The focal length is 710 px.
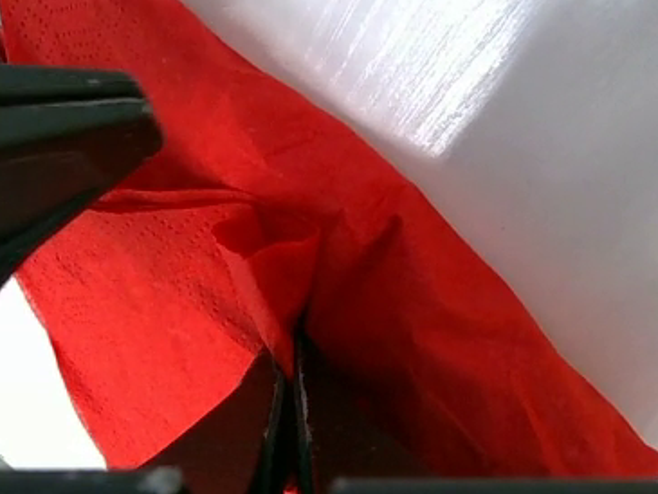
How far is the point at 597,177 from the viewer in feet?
0.376

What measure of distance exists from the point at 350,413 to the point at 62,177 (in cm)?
5.4

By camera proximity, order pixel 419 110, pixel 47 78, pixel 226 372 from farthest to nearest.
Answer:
1. pixel 226 372
2. pixel 419 110
3. pixel 47 78

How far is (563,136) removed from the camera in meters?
0.114

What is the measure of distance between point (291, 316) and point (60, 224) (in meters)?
0.045

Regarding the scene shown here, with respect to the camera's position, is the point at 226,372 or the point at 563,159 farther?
the point at 226,372

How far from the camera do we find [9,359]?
0.749ft

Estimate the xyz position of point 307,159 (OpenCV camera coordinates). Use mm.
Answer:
(-4, -16, 128)

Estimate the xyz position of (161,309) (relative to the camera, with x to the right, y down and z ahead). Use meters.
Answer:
(-0.039, 0.015, 0.164)

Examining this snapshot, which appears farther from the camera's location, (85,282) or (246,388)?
(85,282)

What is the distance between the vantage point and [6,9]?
0.144 m

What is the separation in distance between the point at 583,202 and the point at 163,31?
82 millimetres

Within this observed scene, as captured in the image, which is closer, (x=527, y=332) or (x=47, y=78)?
(x=47, y=78)

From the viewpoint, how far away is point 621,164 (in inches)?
4.41

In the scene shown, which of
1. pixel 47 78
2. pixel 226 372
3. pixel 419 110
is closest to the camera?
pixel 47 78

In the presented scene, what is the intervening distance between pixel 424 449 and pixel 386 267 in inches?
1.41

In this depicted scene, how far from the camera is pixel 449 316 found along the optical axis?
12.5 cm

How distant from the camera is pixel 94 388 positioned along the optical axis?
0.196 meters

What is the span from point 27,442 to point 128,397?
8.4 cm

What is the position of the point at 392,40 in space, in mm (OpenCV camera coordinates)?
(11, -35, 120)

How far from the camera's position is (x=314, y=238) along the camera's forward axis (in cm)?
13.0

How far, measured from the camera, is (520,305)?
0.128 m

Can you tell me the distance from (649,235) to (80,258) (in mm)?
124
